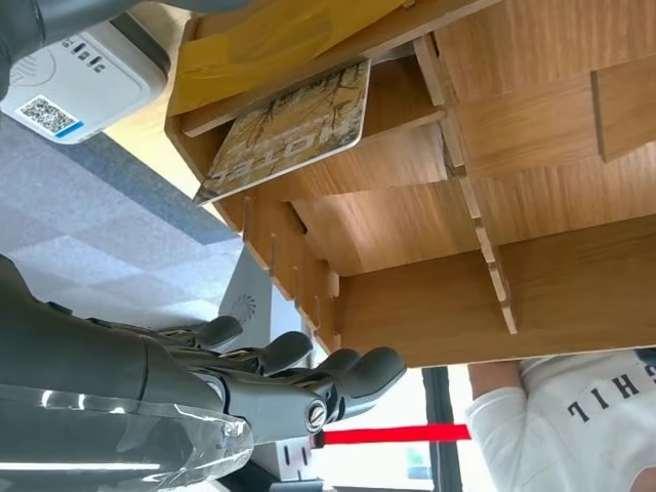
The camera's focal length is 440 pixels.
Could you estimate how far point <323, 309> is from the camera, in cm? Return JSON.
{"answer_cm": 25.9}

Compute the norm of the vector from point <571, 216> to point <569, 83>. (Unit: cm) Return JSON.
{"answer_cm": 7.8}

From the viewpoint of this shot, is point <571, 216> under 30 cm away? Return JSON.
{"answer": true}

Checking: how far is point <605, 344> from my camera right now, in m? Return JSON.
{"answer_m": 0.202}

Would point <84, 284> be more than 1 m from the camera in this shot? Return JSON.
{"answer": true}

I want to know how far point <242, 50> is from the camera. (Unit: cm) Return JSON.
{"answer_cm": 16.7}

